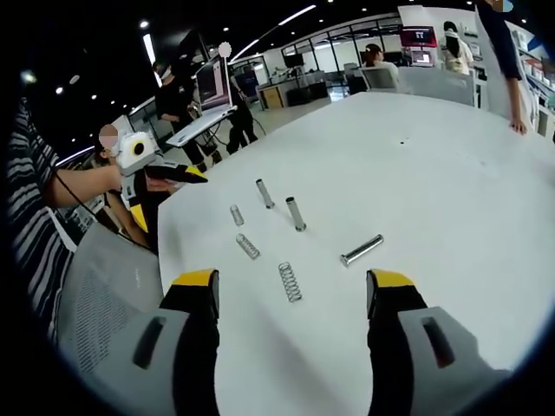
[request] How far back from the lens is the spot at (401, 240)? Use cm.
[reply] 20.5 centimetres
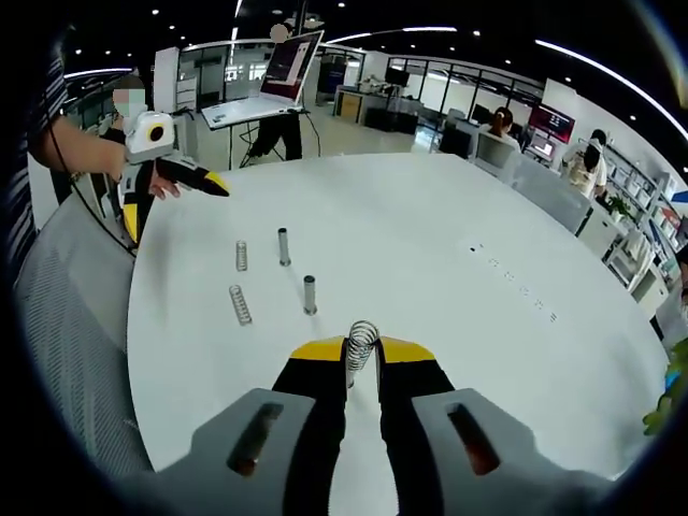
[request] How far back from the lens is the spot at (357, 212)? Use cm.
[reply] 48.3 centimetres
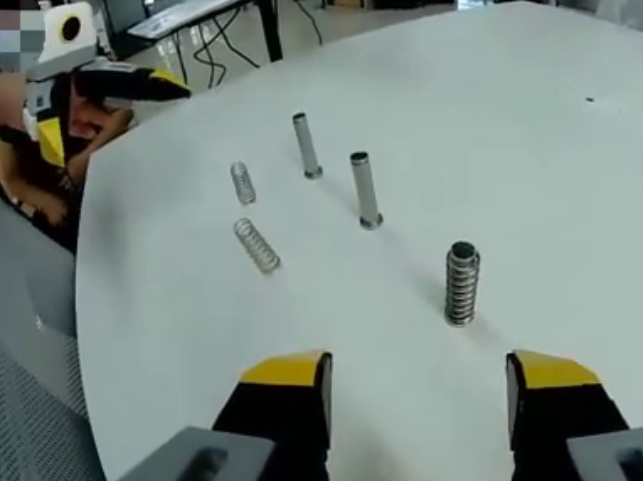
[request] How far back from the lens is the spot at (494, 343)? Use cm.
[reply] 17.6 centimetres
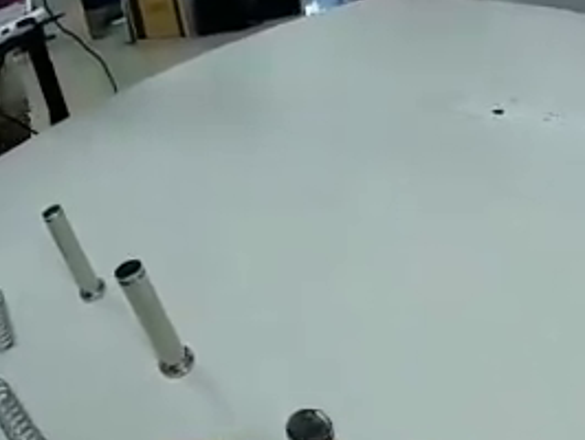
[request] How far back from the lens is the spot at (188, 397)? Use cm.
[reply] 18.7 centimetres
